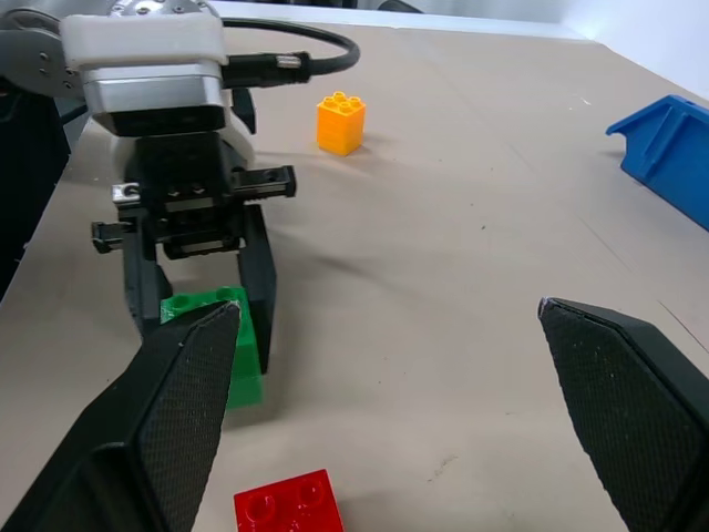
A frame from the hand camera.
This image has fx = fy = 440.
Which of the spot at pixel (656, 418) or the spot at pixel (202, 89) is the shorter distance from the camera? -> The spot at pixel (656, 418) is nearer.
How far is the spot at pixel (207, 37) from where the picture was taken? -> The depth is 0.135 metres.
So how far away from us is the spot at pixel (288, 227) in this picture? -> The depth is 0.277 metres.
